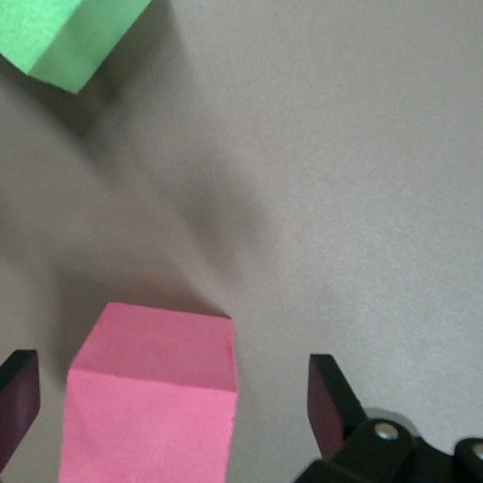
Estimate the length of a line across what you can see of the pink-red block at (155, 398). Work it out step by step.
True size ≈ 5.5 cm
Opposite edges: (67, 391), (236, 405)
Apparent size = √((236 - 67)² + (405 - 391)²) = 170 px
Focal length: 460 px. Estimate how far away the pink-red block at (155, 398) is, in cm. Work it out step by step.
Depth = focal length × true size / apparent size = 460 × 5.5 / 170 = 14.9 cm
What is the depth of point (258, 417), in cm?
22.4
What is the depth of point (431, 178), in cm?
20.1
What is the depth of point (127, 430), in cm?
15.1
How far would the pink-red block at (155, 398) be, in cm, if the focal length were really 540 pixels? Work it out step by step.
Depth = focal length × true size / apparent size = 540 × 5.5 / 170 = 17.5 cm
